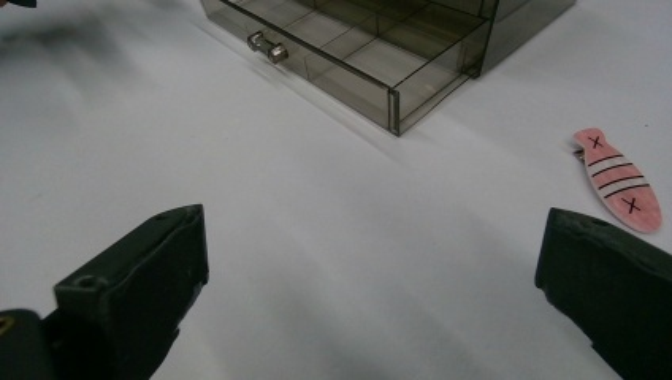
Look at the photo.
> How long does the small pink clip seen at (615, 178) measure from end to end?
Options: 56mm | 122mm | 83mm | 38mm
56mm
